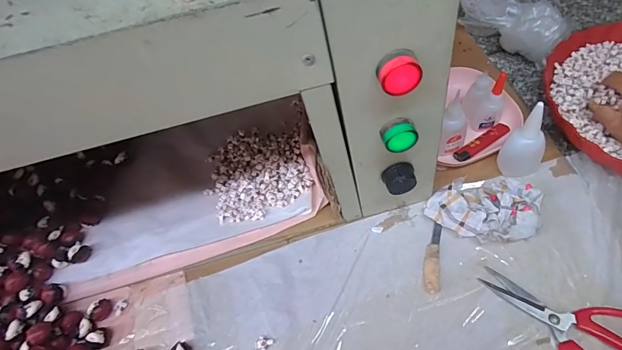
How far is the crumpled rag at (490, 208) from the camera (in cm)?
37.7
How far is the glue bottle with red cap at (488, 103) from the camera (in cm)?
42.5
